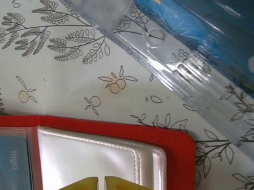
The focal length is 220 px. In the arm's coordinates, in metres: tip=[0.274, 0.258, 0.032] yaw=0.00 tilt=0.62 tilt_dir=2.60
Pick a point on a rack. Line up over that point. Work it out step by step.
Rack: pixel (166, 53)
Spot straight below the gripper: (113, 177)
Gap right in the picture ≈ 0.021 m
Gap up in the picture ≈ 0.056 m
Picture right, in the arm's axes = (cos(yaw), sin(yaw)) = (cos(0.00), sin(0.00)) = (1.000, 0.000)
Picture up, in the arm's axes = (-sin(yaw), cos(yaw)) = (0.000, 1.000)
Move = gap right * picture right + gap up * picture up = 0.021 * (1.000, 0.000) + 0.056 * (0.000, 1.000) = (0.021, 0.056) m
New position = tip + move = (0.274, 0.258) + (0.021, 0.056) = (0.295, 0.314) m
Length of the move = sqrt(0.021^2 + 0.056^2) = 0.060 m
Lined up already (within 0.02 m)? 0.060 >= 0.02, so no
